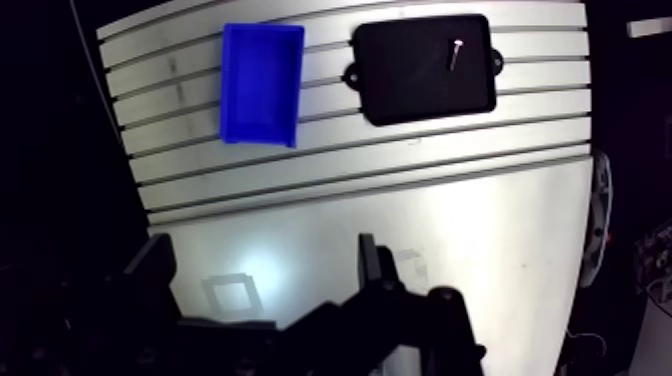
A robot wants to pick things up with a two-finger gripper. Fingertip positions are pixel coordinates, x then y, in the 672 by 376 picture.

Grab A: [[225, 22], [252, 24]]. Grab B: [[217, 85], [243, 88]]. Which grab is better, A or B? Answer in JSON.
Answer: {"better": "B", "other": "finger_hits_object"}

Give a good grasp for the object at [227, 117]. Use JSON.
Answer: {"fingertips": [[212, 77], [248, 79]]}

